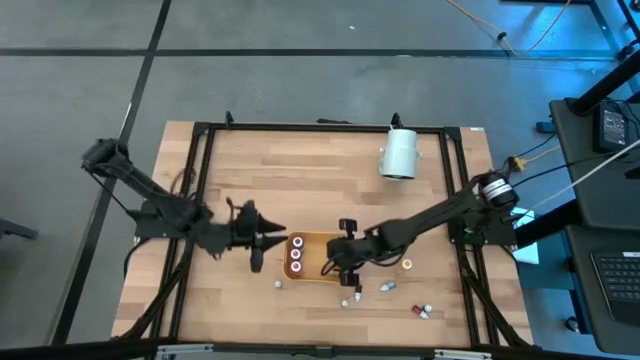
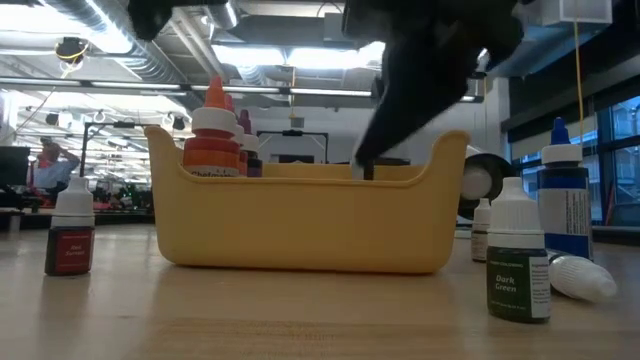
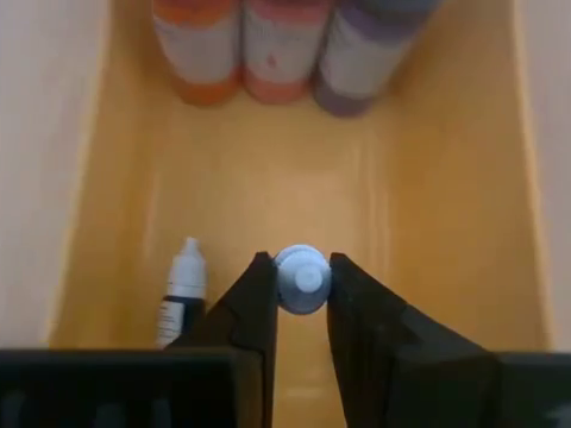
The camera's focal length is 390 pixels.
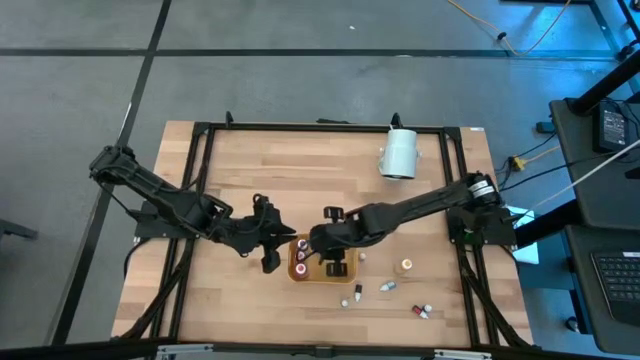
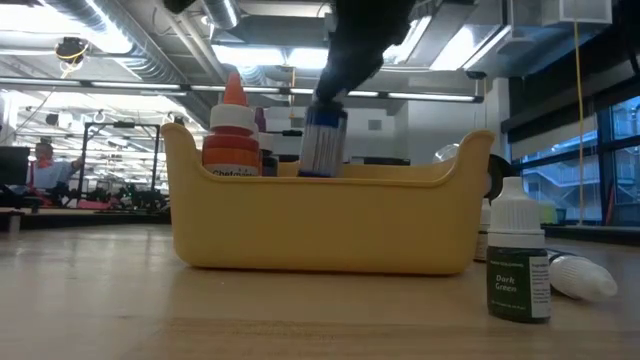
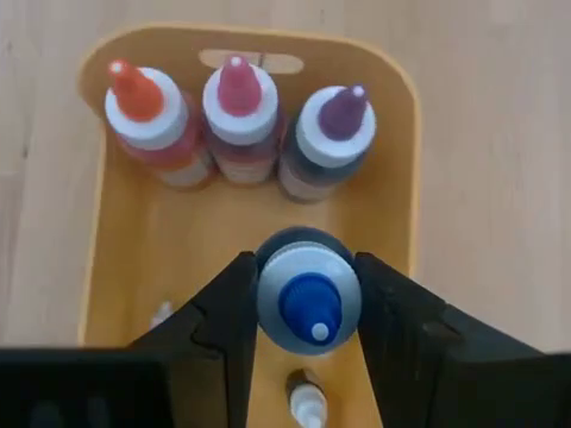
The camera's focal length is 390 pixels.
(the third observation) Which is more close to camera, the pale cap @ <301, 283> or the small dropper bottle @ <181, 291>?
the pale cap
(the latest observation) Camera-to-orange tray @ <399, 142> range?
roughly 17.1 centimeters
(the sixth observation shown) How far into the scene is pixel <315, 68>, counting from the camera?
roughly 17.5 centimeters
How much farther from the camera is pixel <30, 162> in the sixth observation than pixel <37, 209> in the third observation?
5.4 centimeters
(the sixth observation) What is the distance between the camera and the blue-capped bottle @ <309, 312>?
roughly 8.6 centimeters
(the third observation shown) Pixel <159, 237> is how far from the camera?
roughly 17.4 centimeters
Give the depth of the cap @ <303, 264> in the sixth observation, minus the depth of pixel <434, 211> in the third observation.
-5.8 centimeters
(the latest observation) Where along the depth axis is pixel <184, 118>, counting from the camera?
roughly 14.3 centimeters
